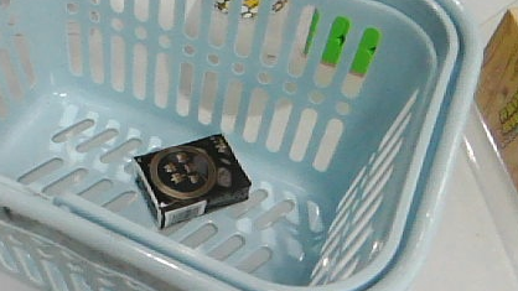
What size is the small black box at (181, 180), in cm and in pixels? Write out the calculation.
Physical span ~ 7.3 cm
Edges: (146, 193), (238, 162)
Span in the image = sqrt((238 - 146)**2 + (193 - 162)**2) = 97 px
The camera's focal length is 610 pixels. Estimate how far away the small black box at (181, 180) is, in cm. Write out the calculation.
Depth = focal length * physical span / span in the image = 610 * 7.3 / 97 = 45.9 cm
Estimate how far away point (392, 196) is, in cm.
26.8
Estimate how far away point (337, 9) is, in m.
0.355
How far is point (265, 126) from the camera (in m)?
0.448
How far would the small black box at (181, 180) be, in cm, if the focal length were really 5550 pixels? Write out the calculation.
Depth = focal length * physical span / span in the image = 5550 * 7.3 / 97 = 417.7 cm
